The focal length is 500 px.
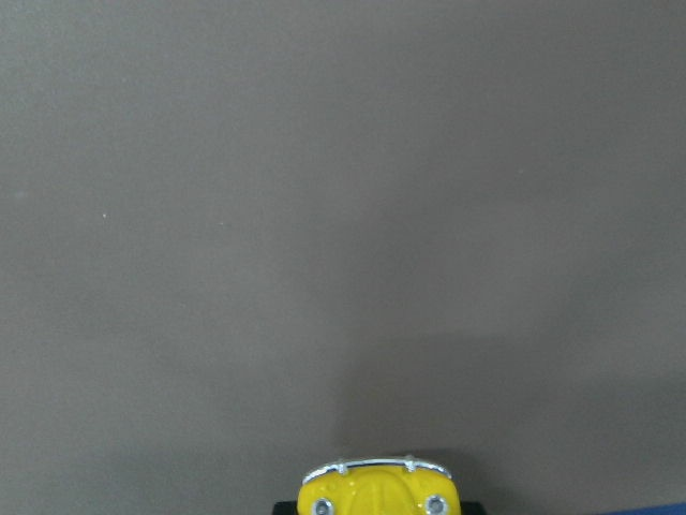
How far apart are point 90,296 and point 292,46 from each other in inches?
4.13

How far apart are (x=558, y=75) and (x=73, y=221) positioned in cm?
16.5

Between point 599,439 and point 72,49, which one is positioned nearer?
point 72,49

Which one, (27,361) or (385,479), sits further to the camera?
(27,361)

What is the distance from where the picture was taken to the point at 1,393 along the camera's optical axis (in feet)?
0.551

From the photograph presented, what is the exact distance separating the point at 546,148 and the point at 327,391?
11.1 cm

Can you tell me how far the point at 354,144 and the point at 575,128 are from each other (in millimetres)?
74

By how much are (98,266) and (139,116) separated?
51mm

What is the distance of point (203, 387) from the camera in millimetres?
171

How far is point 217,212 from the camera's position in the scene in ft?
0.536

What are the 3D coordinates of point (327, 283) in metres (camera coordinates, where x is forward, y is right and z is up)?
(0.168, -0.005, -0.008)

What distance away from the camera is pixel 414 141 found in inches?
6.42

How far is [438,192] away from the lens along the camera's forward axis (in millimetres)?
166

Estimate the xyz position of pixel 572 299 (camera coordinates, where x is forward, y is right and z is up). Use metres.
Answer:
(0.173, 0.080, -0.014)

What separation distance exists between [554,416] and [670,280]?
0.063m

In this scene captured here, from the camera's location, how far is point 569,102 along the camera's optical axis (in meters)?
0.163

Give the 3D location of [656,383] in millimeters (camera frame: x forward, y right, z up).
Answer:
(179, 113, -45)

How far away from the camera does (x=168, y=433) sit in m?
0.173

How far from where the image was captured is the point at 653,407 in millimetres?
180

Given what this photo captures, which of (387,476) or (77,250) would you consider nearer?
(387,476)

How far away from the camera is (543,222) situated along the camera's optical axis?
169mm
